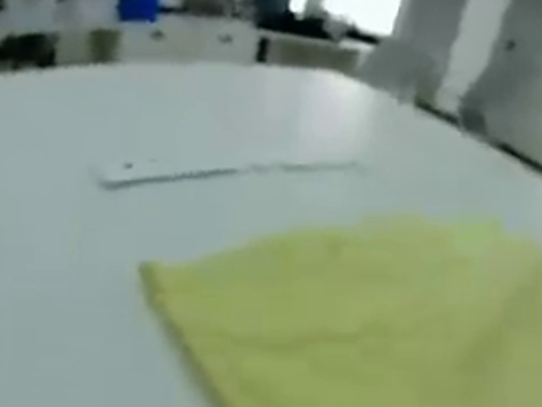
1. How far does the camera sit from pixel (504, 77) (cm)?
Maybe 407.2 centimetres.
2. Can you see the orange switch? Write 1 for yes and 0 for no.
0
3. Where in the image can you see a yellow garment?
(387, 357)
